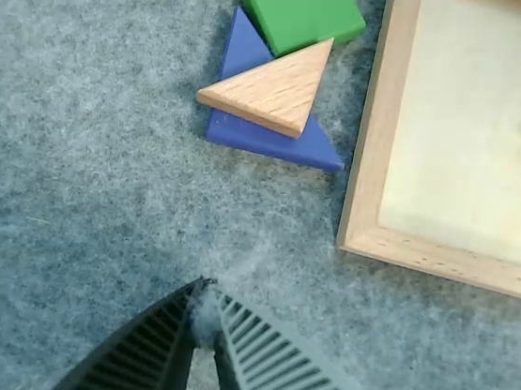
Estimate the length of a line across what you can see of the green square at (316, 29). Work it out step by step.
Real span ≈ 3.8 cm
Endpoints: (257, 29), (364, 29)
Span in the image = 364 - 257 = 107 px
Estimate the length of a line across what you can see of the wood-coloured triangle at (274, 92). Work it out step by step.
Real span ≈ 2.4 cm
Endpoints: (263, 65), (292, 137)
Span in the image = √((292 - 263)² + (137 - 65)²) = 78 px
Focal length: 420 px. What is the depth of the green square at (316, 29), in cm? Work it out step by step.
Depth = focal length × real span / span in the image = 420 × 3.8 / 107 = 14.9 cm
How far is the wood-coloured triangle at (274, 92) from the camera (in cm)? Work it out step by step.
Depth = focal length × real span / span in the image = 420 × 2.4 / 78 = 12.9 cm
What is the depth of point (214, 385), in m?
0.135
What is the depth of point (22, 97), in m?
0.142
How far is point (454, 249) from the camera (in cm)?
13.9
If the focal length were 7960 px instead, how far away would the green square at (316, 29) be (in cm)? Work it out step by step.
Depth = focal length × real span / span in the image = 7960 × 3.8 / 107 = 282.7 cm
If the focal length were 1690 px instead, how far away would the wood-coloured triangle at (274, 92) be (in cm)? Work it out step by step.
Depth = focal length × real span / span in the image = 1690 × 2.4 / 78 = 52.0 cm
